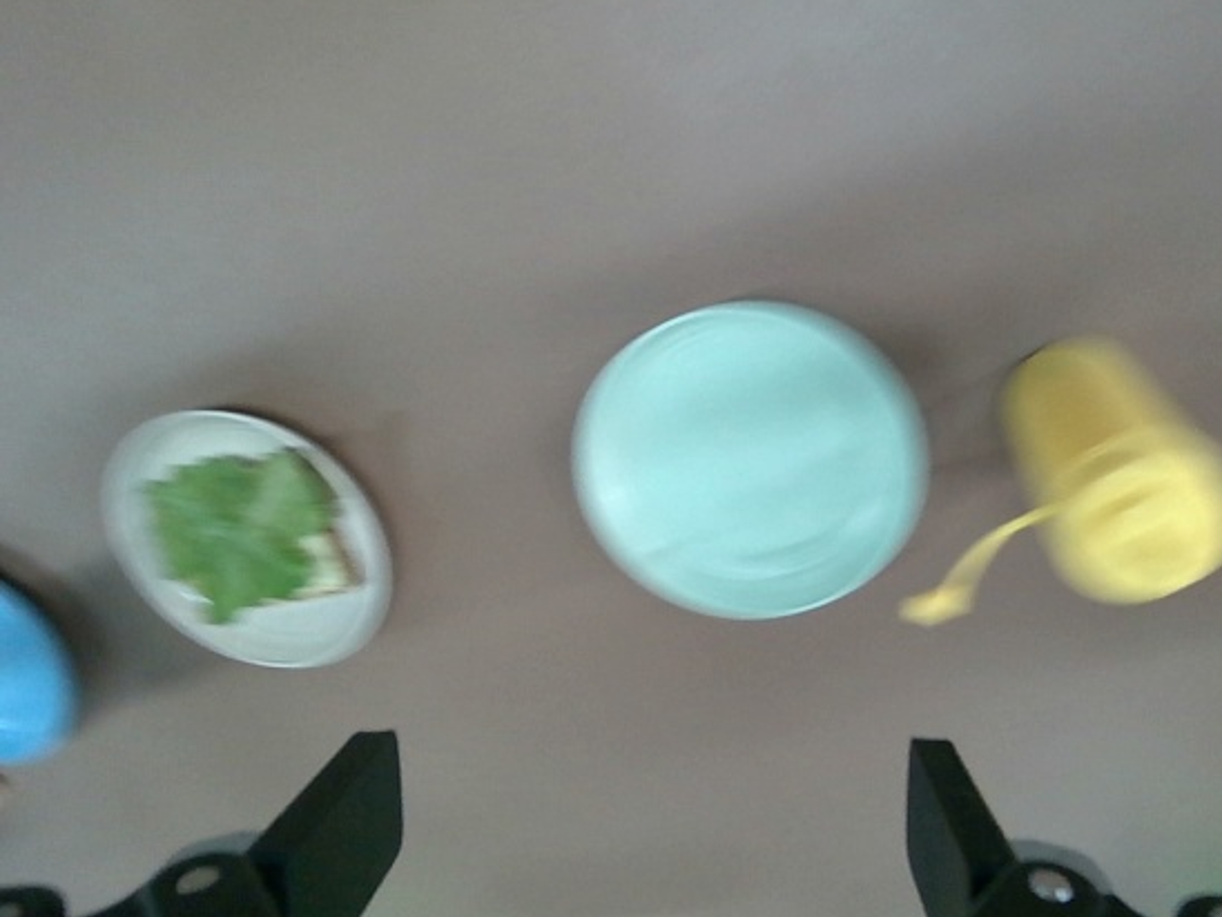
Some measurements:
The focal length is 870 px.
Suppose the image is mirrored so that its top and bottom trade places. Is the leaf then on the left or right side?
left

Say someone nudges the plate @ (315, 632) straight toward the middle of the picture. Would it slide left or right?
right

